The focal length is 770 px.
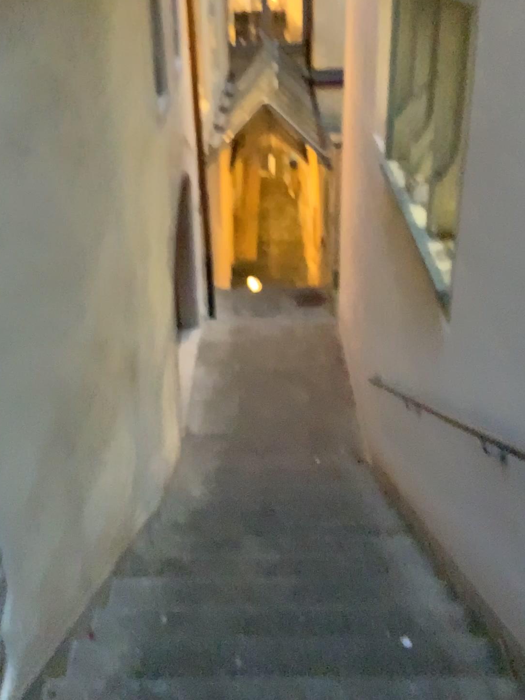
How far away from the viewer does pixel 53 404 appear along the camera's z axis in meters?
2.73

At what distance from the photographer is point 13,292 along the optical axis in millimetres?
2299

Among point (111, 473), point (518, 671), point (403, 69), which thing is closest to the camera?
point (518, 671)

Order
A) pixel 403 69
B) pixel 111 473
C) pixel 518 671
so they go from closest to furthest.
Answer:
pixel 518 671 < pixel 111 473 < pixel 403 69

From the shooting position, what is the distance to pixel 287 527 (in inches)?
181

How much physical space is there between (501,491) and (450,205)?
5.79 feet

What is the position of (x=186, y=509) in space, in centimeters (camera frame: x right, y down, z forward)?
(-48, 101, 498)

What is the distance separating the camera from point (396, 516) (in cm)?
478

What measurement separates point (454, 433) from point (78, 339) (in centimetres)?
170

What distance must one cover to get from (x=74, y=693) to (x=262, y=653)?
2.24 ft

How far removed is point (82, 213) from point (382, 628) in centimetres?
205

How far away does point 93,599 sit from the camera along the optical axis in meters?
3.47

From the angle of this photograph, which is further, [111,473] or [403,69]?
[403,69]

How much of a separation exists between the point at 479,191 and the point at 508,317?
613mm

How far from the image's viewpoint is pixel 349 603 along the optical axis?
343 centimetres

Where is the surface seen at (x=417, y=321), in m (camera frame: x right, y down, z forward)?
(0.84, -0.16, 4.20)

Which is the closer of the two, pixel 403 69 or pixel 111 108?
pixel 111 108

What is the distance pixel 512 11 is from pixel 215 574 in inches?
109

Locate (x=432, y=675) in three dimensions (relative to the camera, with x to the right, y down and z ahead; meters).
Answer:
(0.58, 1.11, 2.75)

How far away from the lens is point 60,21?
279cm

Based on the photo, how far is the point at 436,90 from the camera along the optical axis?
14.0 ft

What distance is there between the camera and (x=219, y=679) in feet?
8.76
